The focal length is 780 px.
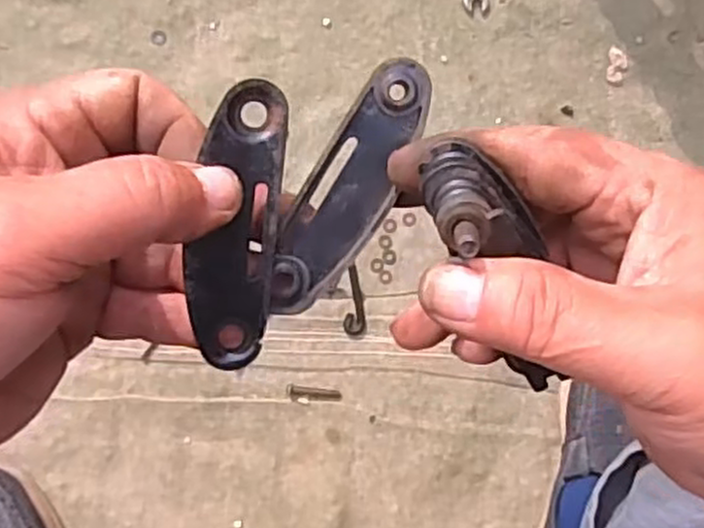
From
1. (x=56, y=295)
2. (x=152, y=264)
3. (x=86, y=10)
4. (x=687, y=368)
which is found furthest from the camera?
(x=86, y=10)

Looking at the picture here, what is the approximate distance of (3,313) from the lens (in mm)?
186

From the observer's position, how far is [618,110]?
706mm

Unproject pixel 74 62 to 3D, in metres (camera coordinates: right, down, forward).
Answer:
(-0.230, -0.169, 0.658)

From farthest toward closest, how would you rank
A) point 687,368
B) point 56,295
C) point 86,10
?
1. point 86,10
2. point 56,295
3. point 687,368

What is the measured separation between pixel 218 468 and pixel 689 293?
1.832ft

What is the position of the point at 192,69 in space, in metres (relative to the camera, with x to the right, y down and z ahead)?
(-0.137, -0.169, 0.675)

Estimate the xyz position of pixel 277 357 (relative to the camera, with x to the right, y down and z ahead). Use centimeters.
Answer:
(-6.3, 7.9, 68.8)

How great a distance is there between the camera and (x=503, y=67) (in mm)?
690

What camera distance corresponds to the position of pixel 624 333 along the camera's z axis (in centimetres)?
17.8

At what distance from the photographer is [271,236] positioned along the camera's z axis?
0.24 meters

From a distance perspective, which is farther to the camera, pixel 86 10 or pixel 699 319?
pixel 86 10

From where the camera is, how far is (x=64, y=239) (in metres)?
0.19

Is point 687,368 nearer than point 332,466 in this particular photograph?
Yes

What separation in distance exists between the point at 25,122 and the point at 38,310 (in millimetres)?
54

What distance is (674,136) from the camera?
706 mm

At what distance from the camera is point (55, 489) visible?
66.6 centimetres

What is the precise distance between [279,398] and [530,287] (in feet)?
1.70

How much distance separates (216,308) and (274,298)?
1.7 centimetres

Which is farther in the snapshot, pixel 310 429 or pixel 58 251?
pixel 310 429

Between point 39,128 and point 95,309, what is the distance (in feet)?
0.21

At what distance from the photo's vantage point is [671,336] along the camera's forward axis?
0.17 meters

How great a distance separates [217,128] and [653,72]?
1.938 ft
